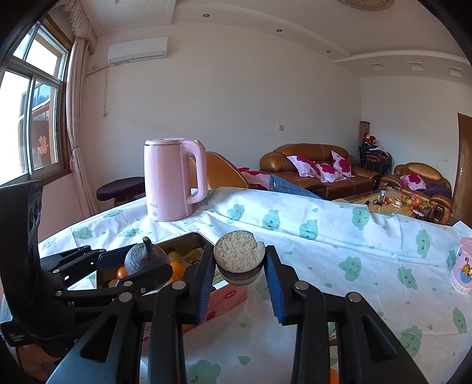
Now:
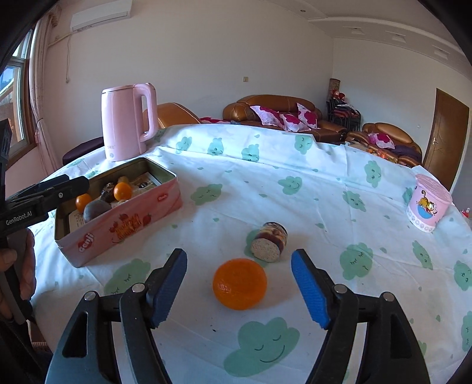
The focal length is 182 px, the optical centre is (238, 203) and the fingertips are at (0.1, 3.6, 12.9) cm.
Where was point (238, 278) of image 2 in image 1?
out of view
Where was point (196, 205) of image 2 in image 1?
[263, 299]
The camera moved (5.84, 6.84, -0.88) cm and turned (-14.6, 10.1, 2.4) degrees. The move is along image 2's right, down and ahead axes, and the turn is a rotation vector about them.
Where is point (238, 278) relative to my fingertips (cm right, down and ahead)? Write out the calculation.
Same point in image 1: out of view, so can't triangulate
Depth ≈ 13.8 cm
Right of the camera ≈ 0.0 cm
Down from the camera ≈ 6.0 cm
From the fingertips = (right, down, depth) - fingertips = (0.0, 6.0, 13.8) - (0.1, 3.6, 12.9) = (-0.1, 2.4, 0.9) cm
Between the fingers? no
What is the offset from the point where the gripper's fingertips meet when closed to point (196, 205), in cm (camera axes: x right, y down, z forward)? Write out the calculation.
Same point in image 1: (263, 299)
Lens distortion: too large to triangulate
Depth ≈ 26.6 cm
Right of the camera = (x - centre x) · depth / focal length = (196 - 238) · 26.6 / 182 = -6.1 cm
Down from the camera = (y - centre y) · depth / focal length = (205 - 203) · 26.6 / 182 = 0.3 cm
From the fingertips = (right, down, depth) - fingertips = (-6.1, 0.3, 26.6) - (0.1, 3.6, 12.9) = (-6.2, -3.3, 13.7) cm
Between the fingers? no
